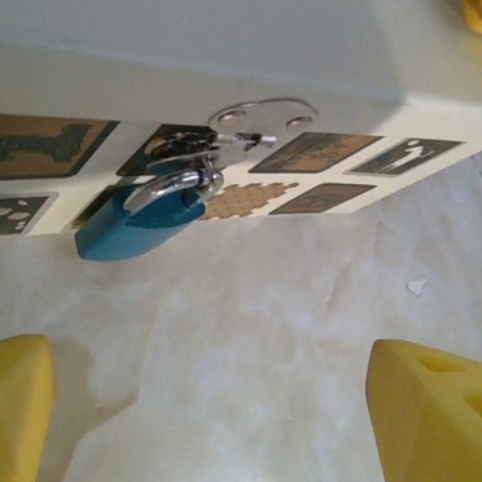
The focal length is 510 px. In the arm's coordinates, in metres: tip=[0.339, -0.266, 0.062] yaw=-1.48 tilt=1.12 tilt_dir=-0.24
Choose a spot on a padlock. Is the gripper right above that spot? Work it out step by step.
Padlock: pixel (141, 215)
Spot straight below the gripper: (106, 397)
Gap right in the image ≈ -0.011 m, ignoring height (the point only appears right of the landing spot because of the viewpoint)
Gap up in the image ≈ 0.033 m
Image right, in the arm's axes = (cos(yaw), sin(yaw)) = (cos(-1.48), sin(-1.48)) = (0.091, -0.996)
Image up, in the arm's axes = (-sin(yaw), cos(yaw)) = (0.996, 0.091)
Move = gap right × image right + gap up × image up = -0.011 × (0.091, -0.996) + 0.033 × (0.996, 0.091) = (0.032, 0.014) m
New position = tip + move = (0.339, -0.266) + (0.032, 0.014) = (0.371, -0.252) m
Distance to move = √(0.032² + 0.014²) = 0.035 m
Lined up (within 0.02 m)? 0.035 ≥ 0.02, so no
